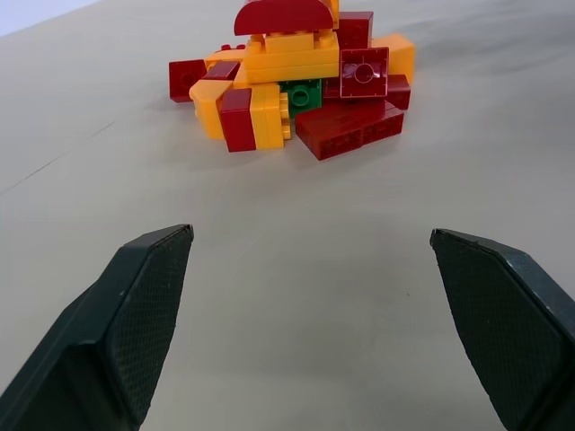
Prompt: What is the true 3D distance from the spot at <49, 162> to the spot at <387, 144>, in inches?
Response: 9.5 in.

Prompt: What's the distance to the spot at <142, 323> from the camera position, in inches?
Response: 2.7 in.

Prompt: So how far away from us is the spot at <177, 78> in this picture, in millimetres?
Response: 277 mm.

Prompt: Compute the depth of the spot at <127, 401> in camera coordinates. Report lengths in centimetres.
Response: 6.3 cm.

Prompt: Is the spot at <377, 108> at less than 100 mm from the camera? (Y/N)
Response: N.

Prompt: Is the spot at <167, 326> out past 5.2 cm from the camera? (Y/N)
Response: Y.

